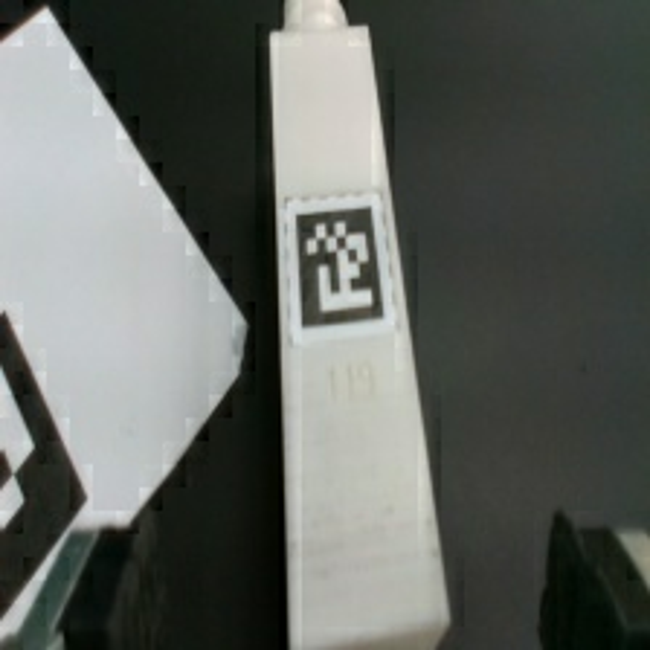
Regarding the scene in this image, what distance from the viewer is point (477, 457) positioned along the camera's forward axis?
132mm

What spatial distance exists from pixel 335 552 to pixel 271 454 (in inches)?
1.73

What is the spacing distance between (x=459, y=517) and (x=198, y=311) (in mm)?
84

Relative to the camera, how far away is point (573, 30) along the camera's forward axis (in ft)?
0.65

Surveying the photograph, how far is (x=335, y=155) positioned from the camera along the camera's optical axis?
0.407 feet

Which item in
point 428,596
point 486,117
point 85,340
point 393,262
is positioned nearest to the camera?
point 428,596

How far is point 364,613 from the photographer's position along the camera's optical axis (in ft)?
0.28

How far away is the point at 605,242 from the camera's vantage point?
160 mm

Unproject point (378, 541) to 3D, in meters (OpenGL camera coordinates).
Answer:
(0.010, -0.024, -0.090)

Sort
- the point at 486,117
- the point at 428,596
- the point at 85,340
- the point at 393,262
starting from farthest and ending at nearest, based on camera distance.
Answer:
the point at 486,117
the point at 85,340
the point at 393,262
the point at 428,596

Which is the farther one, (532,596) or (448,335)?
(448,335)

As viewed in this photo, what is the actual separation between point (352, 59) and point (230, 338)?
60 millimetres

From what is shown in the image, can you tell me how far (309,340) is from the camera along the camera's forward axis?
0.10m

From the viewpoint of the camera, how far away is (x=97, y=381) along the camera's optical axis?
0.13 metres

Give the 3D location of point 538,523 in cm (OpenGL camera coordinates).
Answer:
(5.7, -3.1, -12.6)

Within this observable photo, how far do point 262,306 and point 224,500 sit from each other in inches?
1.46

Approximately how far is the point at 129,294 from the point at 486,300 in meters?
0.11

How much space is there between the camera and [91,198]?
15.6 cm

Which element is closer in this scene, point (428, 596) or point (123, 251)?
point (428, 596)

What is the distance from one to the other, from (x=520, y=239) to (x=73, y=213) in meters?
0.15

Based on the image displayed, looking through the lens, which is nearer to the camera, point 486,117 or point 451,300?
point 451,300

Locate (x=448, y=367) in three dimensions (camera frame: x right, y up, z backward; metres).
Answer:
(0.037, -0.008, -0.141)

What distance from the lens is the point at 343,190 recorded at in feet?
0.39
